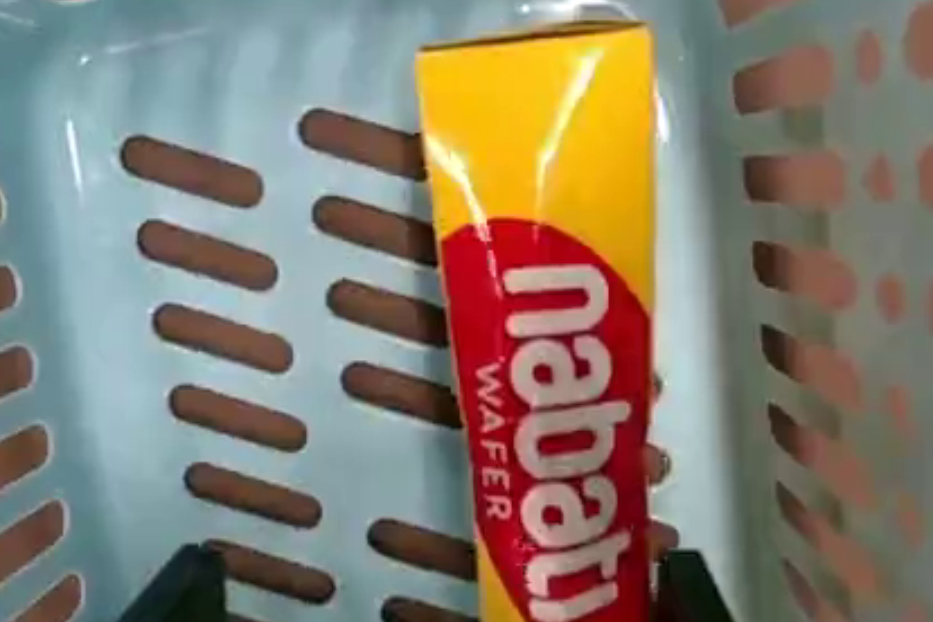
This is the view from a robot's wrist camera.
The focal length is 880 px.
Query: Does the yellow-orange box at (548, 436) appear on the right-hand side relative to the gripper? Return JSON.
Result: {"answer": true}
